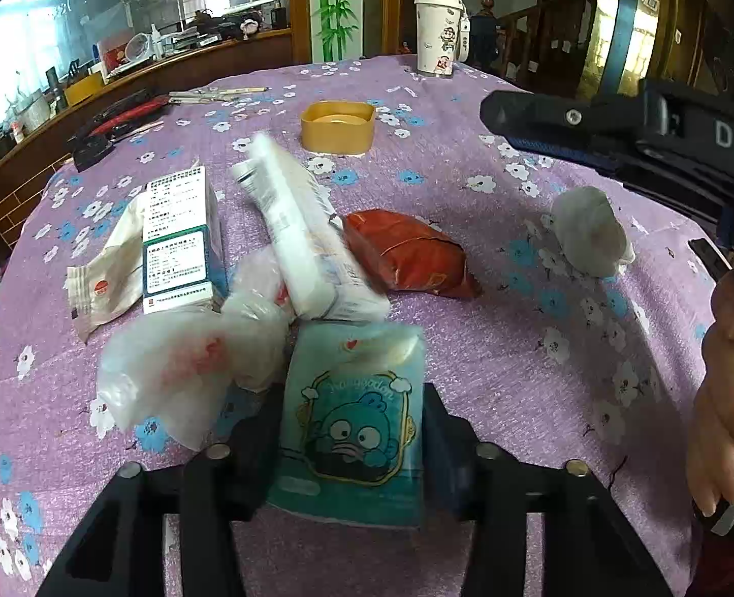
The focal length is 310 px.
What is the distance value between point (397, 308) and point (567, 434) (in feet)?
0.35

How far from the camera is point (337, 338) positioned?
0.11m

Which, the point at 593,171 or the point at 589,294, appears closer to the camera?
the point at 589,294

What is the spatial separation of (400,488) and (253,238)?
0.533ft

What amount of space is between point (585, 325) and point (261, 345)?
0.17m

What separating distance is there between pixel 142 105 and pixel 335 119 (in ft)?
1.17

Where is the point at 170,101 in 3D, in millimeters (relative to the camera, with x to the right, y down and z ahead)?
(-350, -365, 400)

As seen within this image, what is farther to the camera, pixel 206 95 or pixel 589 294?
pixel 206 95

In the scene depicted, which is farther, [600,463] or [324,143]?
[324,143]

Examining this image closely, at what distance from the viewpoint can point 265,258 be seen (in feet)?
0.41

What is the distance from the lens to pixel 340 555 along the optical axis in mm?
88

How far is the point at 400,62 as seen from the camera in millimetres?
542

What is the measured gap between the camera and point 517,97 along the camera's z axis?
3.33 inches

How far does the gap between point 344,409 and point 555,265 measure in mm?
167

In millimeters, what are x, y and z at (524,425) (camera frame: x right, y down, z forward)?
(72, 57, 120)

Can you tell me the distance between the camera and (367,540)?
9.2cm

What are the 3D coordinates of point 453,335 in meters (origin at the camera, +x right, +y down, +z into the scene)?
(0.042, 0.018, 0.148)

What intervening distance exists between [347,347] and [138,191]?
0.27m

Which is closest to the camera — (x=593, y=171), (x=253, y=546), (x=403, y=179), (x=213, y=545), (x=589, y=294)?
(x=213, y=545)

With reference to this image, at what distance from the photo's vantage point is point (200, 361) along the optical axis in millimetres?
98

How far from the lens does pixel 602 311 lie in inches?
6.28

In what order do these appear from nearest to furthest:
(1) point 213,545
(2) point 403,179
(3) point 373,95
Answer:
(1) point 213,545 → (2) point 403,179 → (3) point 373,95

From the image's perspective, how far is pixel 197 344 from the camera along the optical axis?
0.325 feet
